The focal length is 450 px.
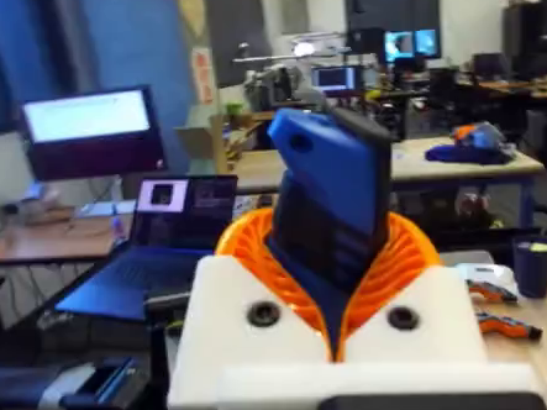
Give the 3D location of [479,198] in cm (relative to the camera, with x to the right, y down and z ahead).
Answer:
(141.5, -4.6, 296.6)

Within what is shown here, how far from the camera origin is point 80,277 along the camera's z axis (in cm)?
115.6

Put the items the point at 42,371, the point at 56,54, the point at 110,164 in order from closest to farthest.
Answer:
the point at 42,371 → the point at 110,164 → the point at 56,54

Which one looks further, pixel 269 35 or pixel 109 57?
pixel 269 35

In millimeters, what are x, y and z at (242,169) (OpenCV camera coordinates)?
(-163, -193, 2503)

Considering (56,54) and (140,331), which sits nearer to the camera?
(140,331)

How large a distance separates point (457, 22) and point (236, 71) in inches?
113.84

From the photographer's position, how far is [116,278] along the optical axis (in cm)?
111.1

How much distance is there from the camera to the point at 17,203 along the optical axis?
2.137 m

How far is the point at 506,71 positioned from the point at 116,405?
6.065 m

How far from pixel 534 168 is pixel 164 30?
7.894 ft

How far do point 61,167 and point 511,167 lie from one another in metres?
2.138

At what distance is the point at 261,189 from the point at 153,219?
963 mm

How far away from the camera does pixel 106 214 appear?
6.717ft

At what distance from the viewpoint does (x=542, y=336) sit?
703 mm

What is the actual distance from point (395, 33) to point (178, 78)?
349.5 centimetres

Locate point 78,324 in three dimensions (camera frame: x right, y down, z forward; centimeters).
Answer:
(-105.2, 64.9, 261.7)

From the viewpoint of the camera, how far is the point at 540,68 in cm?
500.9

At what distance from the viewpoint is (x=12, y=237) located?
77.73 inches

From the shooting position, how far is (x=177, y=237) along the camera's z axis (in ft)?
3.884

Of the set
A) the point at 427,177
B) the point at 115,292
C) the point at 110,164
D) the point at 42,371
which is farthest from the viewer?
the point at 427,177

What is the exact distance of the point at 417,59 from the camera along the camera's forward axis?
5563 mm

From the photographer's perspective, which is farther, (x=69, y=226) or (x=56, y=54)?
(x=56, y=54)
